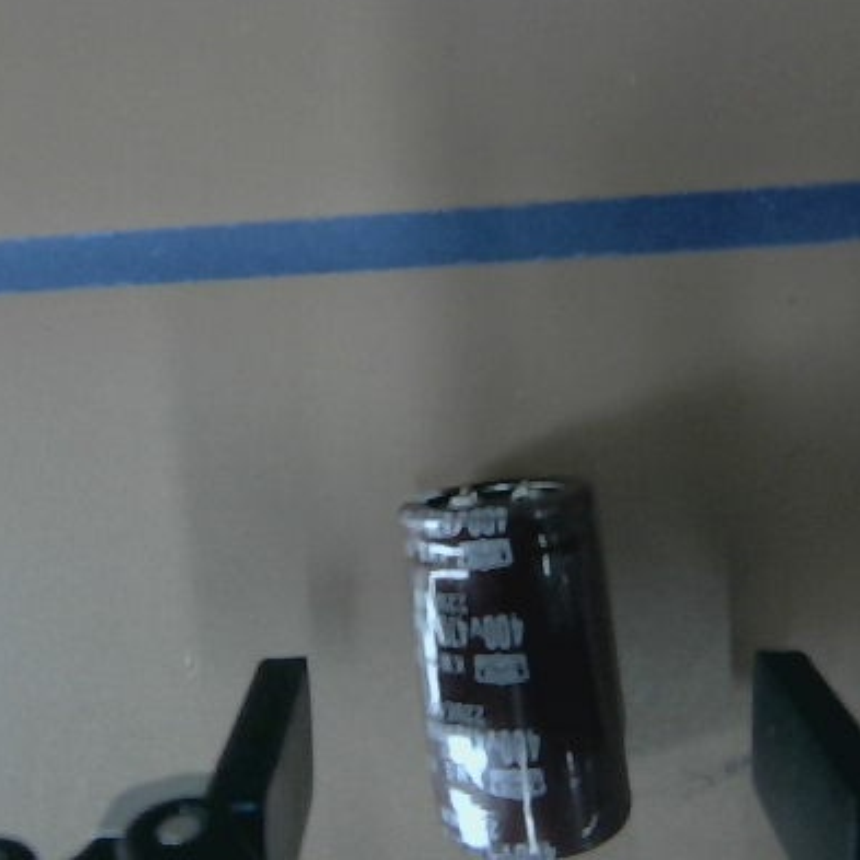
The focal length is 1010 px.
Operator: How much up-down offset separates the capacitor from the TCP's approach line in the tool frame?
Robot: Up by 1.5 cm
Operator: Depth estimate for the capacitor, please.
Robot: 14.3 cm
